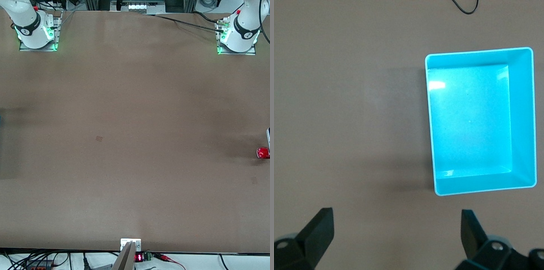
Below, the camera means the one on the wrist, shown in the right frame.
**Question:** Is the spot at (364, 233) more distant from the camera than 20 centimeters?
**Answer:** Yes

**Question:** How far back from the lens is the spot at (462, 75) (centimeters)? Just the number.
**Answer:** 57.7

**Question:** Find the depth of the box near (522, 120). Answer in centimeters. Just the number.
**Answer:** 53.3

